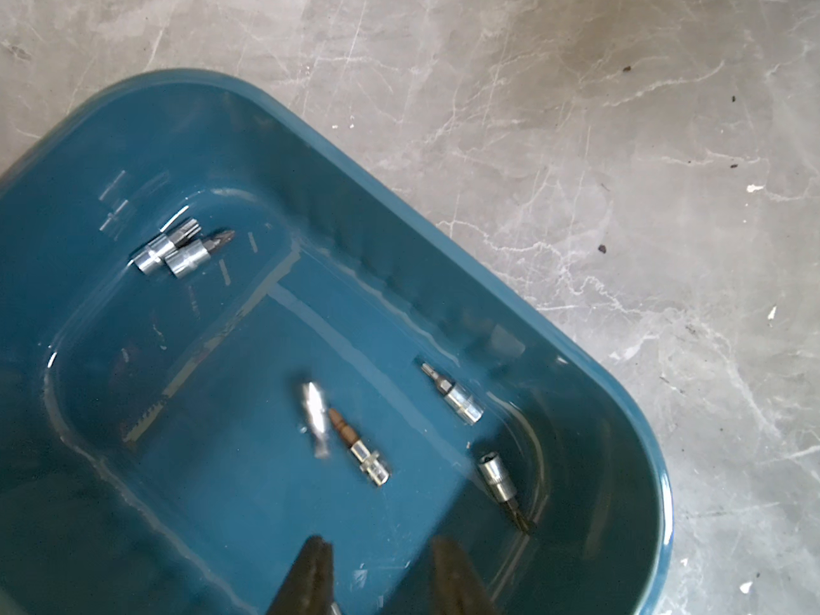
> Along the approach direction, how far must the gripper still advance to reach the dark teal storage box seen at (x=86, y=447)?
3.0in more.
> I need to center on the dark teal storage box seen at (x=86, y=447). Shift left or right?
Left!
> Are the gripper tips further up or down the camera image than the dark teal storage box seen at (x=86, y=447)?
The gripper tips are further down in the camera image.
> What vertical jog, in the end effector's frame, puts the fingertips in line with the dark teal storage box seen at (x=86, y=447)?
Go 1.5in down.
